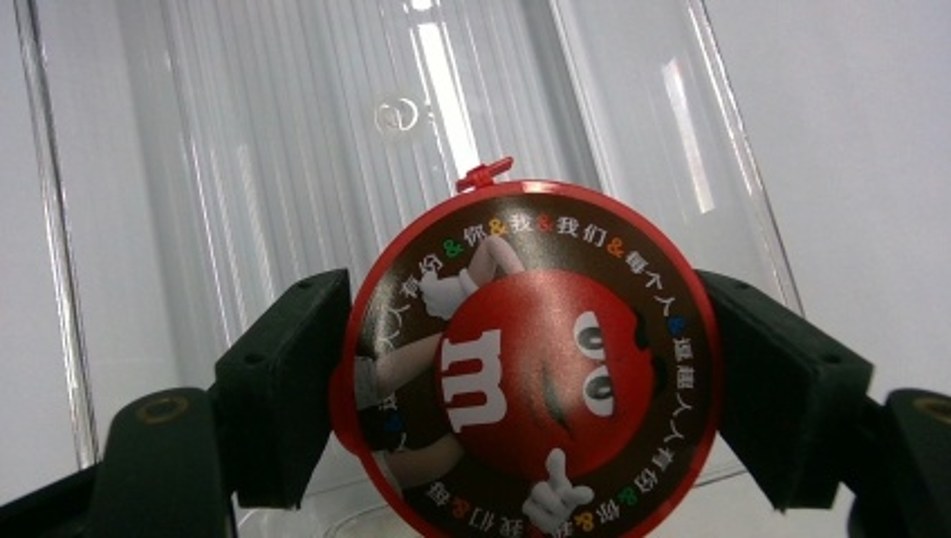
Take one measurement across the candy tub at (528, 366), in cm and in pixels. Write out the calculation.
True size ≈ 6.1 cm
Opposite edges: (355, 307), (712, 435)
Apparent size = sqrt((712 - 355)^2 + (435 - 307)^2) = 379 px
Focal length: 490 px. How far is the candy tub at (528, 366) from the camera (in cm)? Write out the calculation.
Depth = focal length * true size / apparent size = 490 * 6.1 / 379 = 7.9 cm
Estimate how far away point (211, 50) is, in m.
0.185
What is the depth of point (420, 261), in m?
0.079
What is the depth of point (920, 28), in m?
0.222
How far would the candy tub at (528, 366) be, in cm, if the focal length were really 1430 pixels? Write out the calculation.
Depth = focal length * true size / apparent size = 1430 * 6.1 / 379 = 23.0 cm
